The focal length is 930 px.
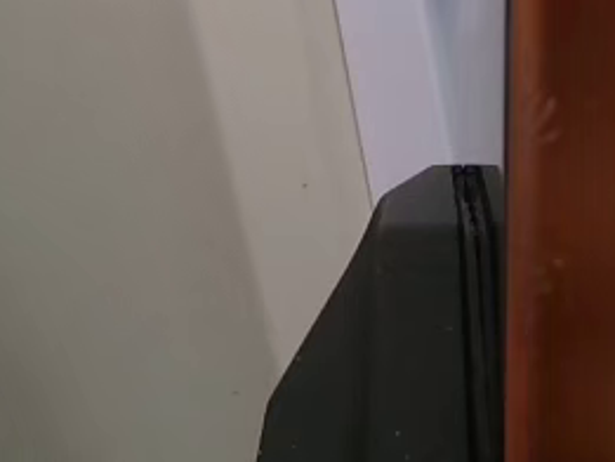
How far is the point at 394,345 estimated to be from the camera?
0.229ft

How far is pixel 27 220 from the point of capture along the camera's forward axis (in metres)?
0.125

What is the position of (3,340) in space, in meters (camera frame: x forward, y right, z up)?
(0.118, -0.036, -0.013)

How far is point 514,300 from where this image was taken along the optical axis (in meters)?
0.059

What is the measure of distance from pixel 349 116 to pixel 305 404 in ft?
0.524

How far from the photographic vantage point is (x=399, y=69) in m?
0.252

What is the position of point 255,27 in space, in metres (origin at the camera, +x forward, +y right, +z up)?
(0.191, -0.010, 0.042)

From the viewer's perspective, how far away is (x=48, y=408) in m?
0.122

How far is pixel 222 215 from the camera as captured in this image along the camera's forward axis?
0.168 m

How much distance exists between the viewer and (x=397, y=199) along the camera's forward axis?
0.086m

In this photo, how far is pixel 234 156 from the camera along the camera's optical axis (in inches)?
6.87

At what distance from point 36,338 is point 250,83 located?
0.257 ft

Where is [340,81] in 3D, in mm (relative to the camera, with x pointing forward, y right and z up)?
(223, 8, 36)

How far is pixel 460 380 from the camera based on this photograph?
0.223 ft

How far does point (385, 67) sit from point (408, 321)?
0.597 feet
